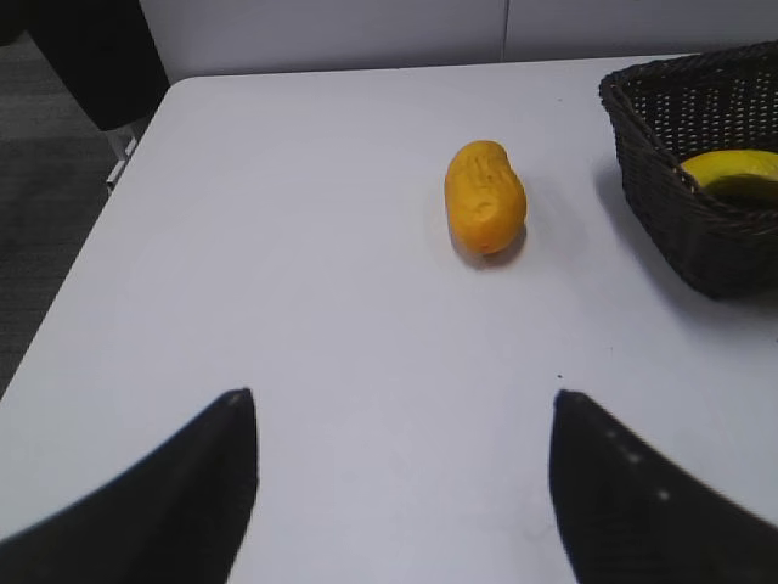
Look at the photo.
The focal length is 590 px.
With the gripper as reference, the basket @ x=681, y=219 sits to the right.
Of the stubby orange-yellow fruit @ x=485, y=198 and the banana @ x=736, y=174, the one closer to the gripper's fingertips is the stubby orange-yellow fruit.
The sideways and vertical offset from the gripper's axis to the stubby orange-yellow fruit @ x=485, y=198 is 0.066 m to the right and 0.031 m down.
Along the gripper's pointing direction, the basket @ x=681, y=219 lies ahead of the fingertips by 0.284 m.
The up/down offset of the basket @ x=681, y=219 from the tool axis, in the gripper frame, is 0.032 m down.
